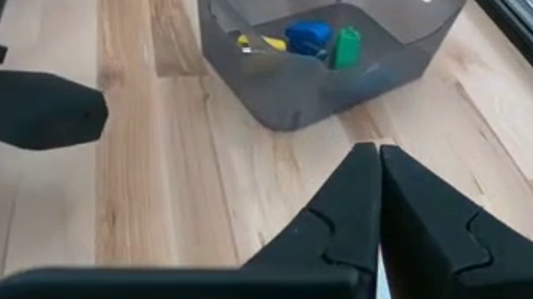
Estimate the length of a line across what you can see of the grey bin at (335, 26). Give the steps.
True size ≈ 21.6 cm
Opposite edges: (203, 48), (461, 6)
Size in pixels = √((461 − 203)² + (48 − 6)²) = 261 px
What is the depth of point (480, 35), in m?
0.542
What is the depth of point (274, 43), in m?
0.430
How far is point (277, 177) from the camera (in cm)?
35.2
